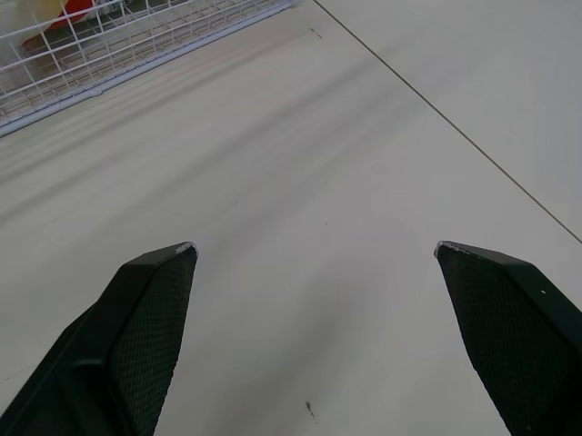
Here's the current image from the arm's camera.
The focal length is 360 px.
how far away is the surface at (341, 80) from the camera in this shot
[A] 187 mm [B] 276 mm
[B]
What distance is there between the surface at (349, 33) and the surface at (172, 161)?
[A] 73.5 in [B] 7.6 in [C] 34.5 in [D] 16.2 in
[B]
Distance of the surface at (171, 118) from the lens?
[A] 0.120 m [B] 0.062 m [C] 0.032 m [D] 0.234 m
[D]
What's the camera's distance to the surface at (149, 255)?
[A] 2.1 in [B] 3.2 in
[B]
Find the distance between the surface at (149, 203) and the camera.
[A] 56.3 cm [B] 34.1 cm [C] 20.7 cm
[C]
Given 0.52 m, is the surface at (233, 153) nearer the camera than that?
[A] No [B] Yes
[B]
